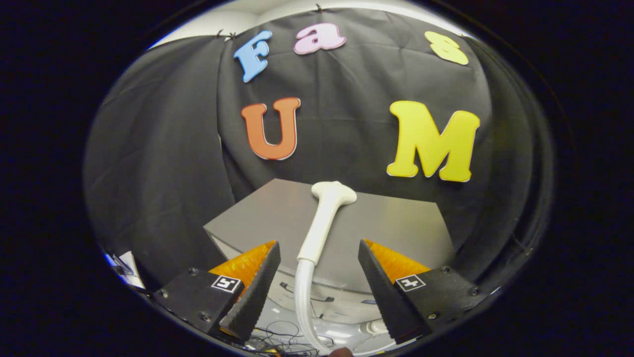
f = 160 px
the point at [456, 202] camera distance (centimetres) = 50
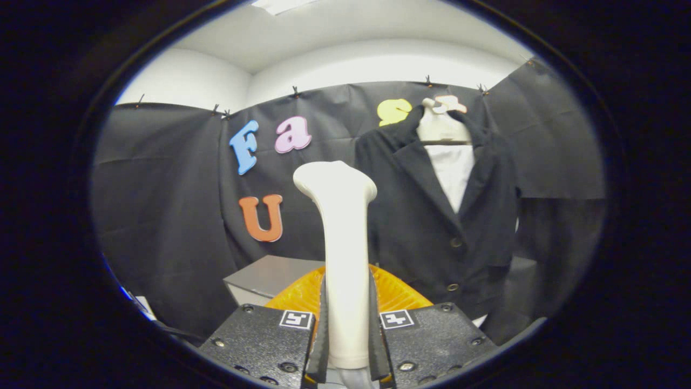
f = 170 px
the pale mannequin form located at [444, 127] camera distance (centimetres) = 33
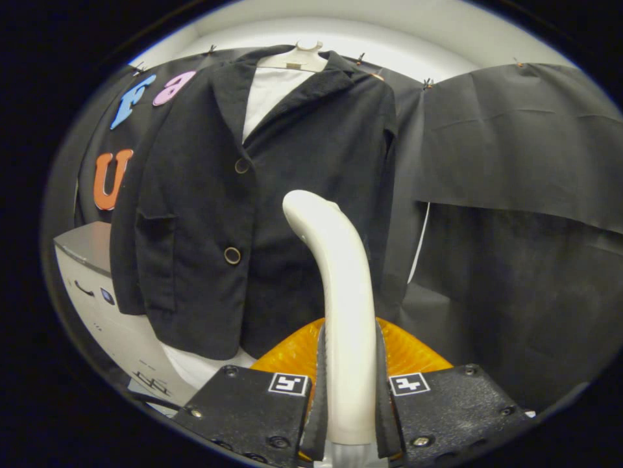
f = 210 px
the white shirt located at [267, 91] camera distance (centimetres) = 25
